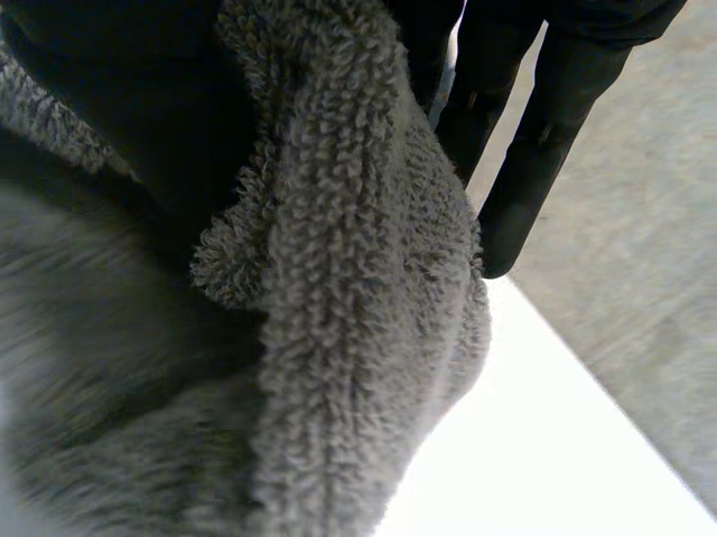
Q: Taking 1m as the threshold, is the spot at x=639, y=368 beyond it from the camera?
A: no
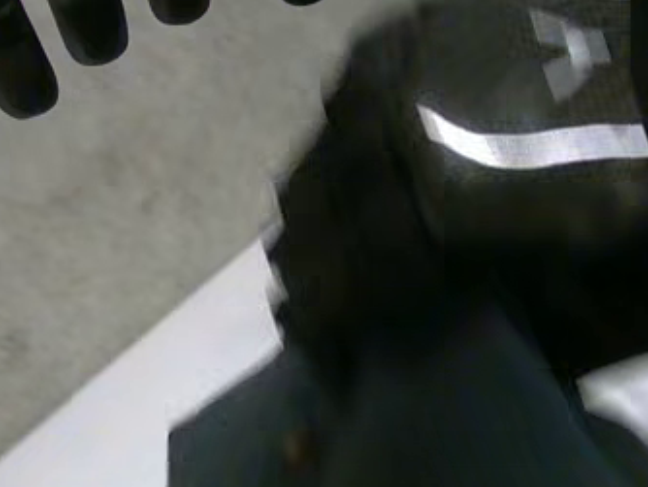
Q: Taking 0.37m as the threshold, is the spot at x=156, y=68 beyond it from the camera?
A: yes
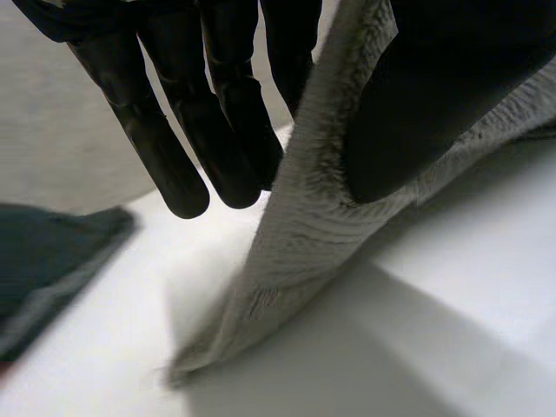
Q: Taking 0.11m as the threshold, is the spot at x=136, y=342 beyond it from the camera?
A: yes
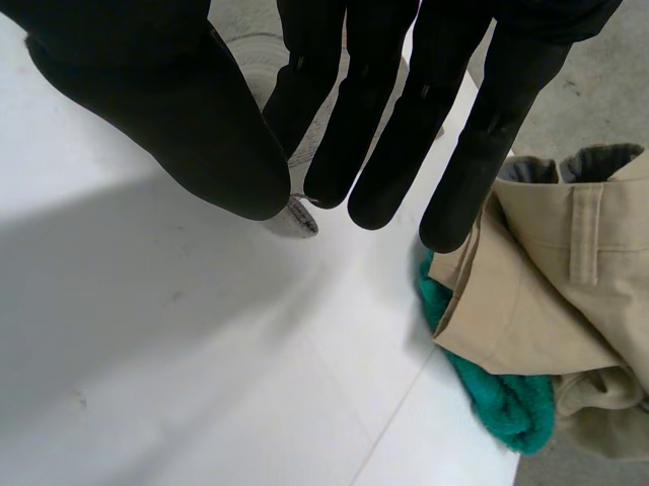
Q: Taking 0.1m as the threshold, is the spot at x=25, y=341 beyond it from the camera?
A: yes
